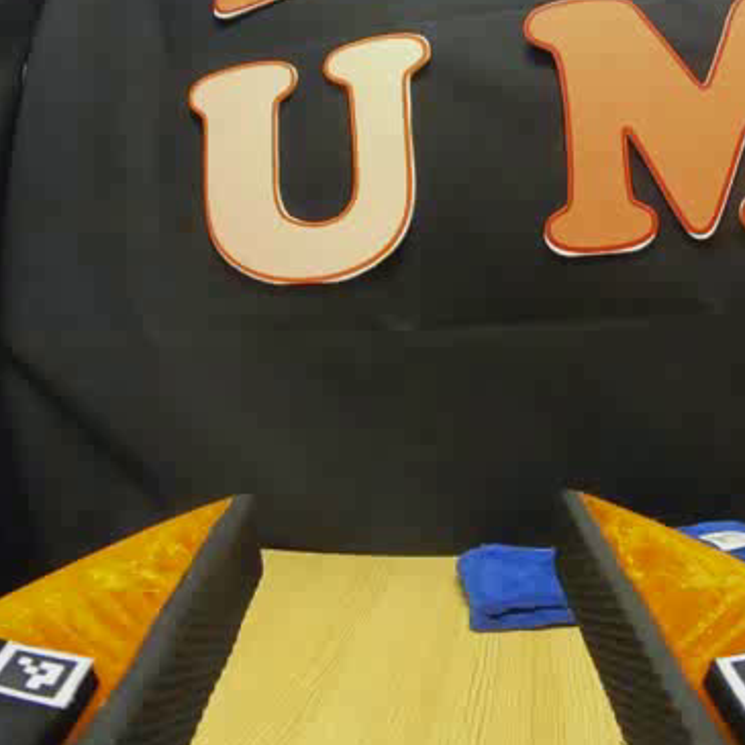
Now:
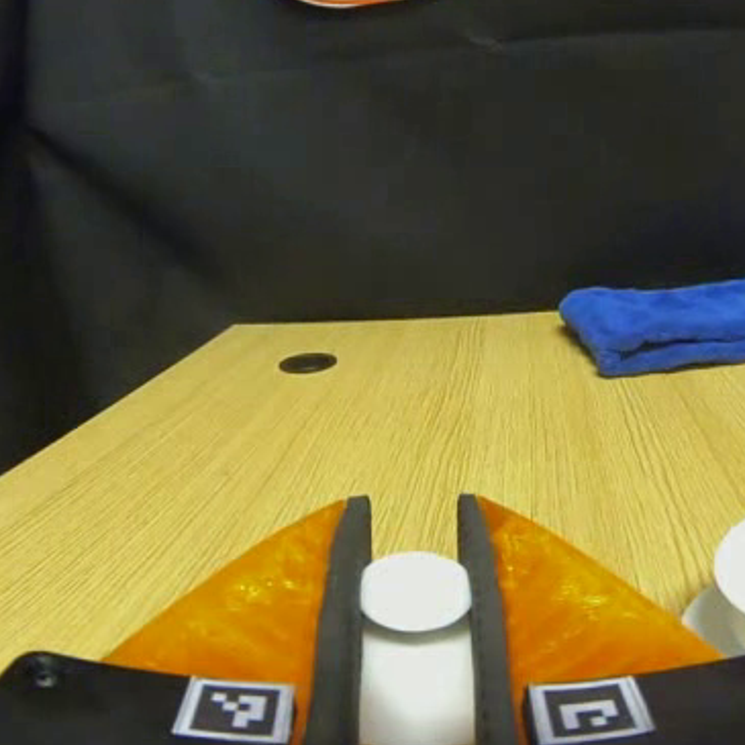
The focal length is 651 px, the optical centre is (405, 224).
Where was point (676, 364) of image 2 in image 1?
[539, 624]
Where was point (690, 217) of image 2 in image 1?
[590, 481]
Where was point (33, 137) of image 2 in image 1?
[4, 357]
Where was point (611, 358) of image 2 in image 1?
[481, 617]
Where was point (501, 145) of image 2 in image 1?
[413, 415]
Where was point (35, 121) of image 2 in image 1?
[7, 343]
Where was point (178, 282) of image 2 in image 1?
[130, 498]
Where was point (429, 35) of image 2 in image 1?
[355, 316]
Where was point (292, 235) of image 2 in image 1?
[227, 475]
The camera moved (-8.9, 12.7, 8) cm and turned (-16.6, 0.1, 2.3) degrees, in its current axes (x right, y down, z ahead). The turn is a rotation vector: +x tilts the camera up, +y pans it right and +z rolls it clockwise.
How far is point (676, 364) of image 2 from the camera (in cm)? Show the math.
Match in image 1: (539, 624)
Lens distortion: too large to triangulate
Estimated depth ≈ 51.0 cm
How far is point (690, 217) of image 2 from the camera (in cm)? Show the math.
Match in image 1: (590, 481)
Lens distortion: too large to triangulate
Estimated depth ≈ 65.4 cm
